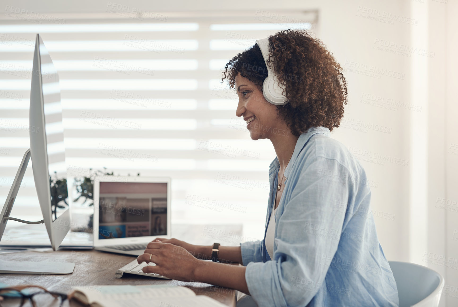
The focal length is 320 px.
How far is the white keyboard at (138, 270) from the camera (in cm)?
103.9
